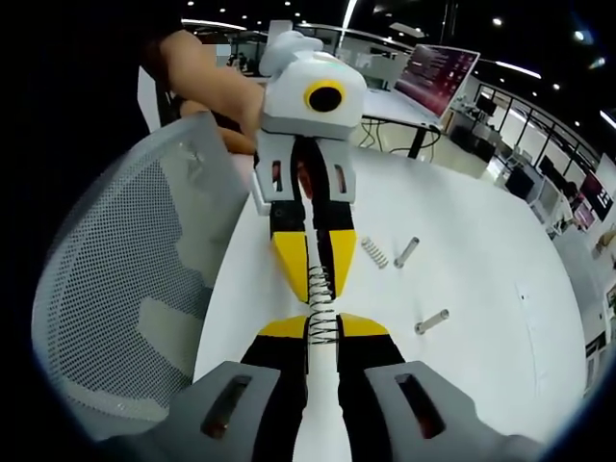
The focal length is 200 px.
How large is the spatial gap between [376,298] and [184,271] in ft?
0.818

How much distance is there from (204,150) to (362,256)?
0.921 ft

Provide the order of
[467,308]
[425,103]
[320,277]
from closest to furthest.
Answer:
[320,277]
[467,308]
[425,103]

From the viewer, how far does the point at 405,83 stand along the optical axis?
0.513 meters

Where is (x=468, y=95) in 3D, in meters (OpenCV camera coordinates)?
(4.197, -3.672, 3.554)

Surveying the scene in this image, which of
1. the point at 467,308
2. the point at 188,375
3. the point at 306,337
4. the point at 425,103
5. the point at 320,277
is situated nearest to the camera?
the point at 306,337

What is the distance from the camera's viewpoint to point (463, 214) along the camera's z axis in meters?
0.416

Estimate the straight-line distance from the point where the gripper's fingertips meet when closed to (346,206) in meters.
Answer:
0.085

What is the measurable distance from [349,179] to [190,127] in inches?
9.13

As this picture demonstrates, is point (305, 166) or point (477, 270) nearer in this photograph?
point (305, 166)

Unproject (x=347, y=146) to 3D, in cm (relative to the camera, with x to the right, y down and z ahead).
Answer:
(2.7, -7.0, 16.5)

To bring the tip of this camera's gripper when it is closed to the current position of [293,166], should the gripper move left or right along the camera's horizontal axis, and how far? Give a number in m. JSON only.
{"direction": "left", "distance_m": 0.022}

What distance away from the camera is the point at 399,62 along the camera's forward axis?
3.782 metres

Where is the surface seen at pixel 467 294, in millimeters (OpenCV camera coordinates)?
(250, 110, 259)

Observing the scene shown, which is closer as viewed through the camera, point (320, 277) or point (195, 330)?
point (320, 277)

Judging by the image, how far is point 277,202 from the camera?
13.7 centimetres

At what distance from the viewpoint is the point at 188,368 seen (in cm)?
17.7

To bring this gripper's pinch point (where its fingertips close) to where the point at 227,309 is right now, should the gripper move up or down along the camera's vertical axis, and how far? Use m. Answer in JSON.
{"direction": "down", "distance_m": 0.033}

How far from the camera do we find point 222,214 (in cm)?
29.3

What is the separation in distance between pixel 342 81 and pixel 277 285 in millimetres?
223

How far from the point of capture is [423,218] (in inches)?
14.68

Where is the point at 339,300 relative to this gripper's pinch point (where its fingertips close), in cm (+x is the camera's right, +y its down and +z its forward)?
(2.3, 2.7, 11.3)

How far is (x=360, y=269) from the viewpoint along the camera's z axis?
274 millimetres

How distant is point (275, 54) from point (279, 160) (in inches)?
3.32

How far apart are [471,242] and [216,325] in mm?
481

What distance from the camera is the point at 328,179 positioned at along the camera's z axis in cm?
15.3

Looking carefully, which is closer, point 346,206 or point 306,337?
point 306,337
